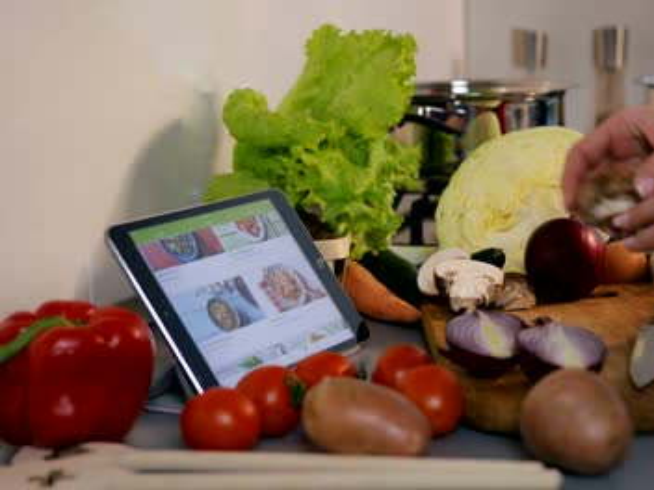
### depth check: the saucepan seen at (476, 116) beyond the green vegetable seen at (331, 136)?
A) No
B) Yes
B) Yes

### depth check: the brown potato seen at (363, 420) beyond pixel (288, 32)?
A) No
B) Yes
A) No

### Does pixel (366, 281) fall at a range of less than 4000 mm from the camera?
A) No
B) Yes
B) Yes

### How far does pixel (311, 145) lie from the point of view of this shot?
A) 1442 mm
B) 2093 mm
A) 1442 mm

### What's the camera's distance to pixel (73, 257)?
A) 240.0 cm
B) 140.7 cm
B) 140.7 cm

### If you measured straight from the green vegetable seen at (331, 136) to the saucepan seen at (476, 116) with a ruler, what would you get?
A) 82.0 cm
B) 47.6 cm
B) 47.6 cm

